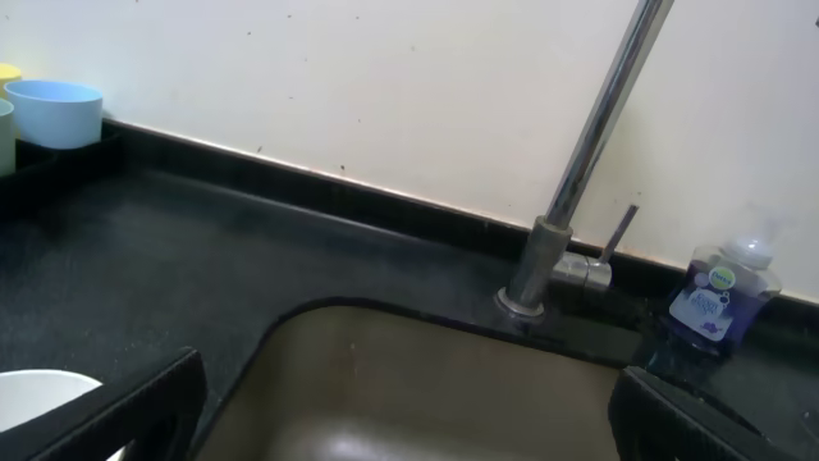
The length of the soap bottle at (721, 296) is what?
=> 12.6 centimeters.
Estimate how far from the lens the soap bottle at (721, 296) is.
=> 42.7 centimeters.
